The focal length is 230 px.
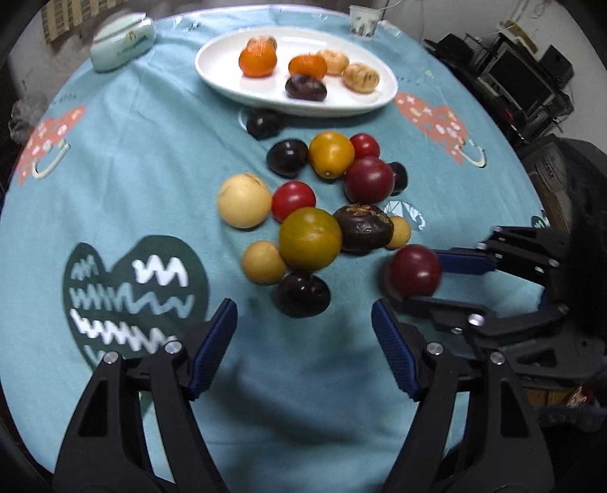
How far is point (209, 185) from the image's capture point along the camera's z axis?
0.559 ft

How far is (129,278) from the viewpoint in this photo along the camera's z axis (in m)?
0.13

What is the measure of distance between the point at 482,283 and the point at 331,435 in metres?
0.20

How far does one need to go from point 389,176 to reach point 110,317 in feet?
0.76

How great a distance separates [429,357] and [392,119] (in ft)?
0.88

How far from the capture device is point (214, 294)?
0.14 m

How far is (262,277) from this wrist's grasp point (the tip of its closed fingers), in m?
0.03

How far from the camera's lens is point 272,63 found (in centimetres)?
21.0

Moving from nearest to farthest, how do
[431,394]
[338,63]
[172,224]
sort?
[431,394], [172,224], [338,63]

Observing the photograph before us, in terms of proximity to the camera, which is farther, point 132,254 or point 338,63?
point 338,63

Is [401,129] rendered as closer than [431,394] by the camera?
No

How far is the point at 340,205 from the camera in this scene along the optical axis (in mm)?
186

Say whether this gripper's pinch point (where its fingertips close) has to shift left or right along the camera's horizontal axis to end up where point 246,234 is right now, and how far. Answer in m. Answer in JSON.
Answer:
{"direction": "left", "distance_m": 0.040}

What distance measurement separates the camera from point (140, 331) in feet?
0.38

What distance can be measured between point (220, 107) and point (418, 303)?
0.804ft

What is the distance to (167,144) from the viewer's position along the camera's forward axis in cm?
17.7

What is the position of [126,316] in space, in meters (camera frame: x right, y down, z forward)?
(-0.118, 0.050, 0.116)

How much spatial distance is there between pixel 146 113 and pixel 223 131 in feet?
0.36

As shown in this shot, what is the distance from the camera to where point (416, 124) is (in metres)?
0.25

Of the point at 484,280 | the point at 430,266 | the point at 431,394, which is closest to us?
the point at 431,394

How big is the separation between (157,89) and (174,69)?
0.06 metres

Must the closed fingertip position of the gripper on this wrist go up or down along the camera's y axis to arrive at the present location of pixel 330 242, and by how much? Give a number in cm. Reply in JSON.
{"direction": "up", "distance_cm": 3.3}

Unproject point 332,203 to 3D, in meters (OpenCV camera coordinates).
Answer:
(0.023, -0.029, 0.185)

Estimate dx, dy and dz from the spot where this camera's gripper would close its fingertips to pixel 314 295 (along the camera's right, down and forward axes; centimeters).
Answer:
(0.6, -0.3, 0.0)

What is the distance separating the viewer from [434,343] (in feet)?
0.24

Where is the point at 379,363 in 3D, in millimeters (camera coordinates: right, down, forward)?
(54, 88, 143)

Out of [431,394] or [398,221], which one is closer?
[431,394]
